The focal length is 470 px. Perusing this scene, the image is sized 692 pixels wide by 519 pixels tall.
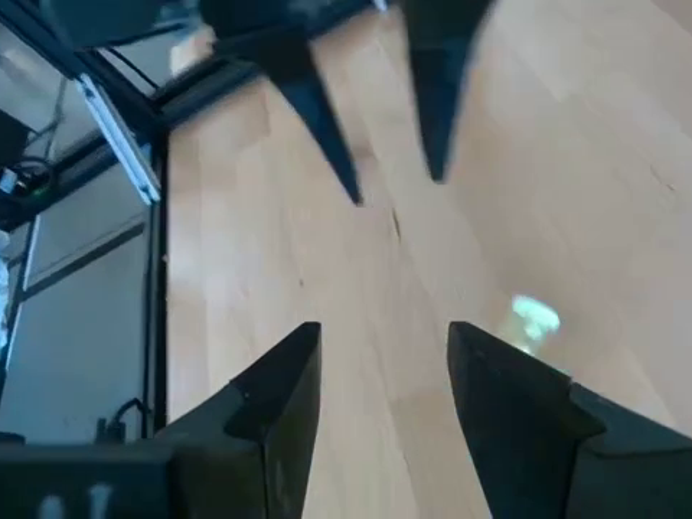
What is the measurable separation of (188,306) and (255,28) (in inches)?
12.70

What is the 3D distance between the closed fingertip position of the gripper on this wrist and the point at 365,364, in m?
0.22

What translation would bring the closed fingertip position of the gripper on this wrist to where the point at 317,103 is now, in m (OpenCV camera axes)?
(-0.021, -0.075, 0.060)

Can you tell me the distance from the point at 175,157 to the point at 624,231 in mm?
472

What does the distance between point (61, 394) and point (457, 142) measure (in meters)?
0.43

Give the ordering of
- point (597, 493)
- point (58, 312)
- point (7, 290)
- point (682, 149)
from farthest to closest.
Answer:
point (7, 290), point (58, 312), point (682, 149), point (597, 493)

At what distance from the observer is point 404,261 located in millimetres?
342

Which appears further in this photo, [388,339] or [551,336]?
[388,339]

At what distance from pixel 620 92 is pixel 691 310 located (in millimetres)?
163

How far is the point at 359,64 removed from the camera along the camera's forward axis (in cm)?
47.3

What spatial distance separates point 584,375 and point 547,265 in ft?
0.23

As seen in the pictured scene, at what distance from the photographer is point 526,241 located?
1.003ft

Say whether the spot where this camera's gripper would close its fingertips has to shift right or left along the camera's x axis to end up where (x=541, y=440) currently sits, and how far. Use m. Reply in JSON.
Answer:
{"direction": "right", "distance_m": 0.017}

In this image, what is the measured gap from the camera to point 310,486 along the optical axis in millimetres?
296

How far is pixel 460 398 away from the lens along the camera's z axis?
0.318ft

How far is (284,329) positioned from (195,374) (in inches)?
3.51

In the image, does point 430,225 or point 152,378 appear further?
point 152,378

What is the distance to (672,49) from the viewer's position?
0.32 metres

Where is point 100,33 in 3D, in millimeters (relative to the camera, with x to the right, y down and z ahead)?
(-73, -67, 137)

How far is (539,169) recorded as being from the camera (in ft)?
1.07

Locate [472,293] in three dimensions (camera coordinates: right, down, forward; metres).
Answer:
(0.083, 0.022, 0.307)

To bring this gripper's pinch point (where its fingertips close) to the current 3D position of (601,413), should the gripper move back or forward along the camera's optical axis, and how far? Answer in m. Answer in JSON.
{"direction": "back", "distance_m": 0.046}

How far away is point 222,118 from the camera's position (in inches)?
21.33

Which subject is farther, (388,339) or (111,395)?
(111,395)

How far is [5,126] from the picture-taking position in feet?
8.75

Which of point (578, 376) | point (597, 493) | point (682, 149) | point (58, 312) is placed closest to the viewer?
point (597, 493)

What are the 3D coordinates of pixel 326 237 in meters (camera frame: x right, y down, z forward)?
(-0.016, -0.019, 0.388)
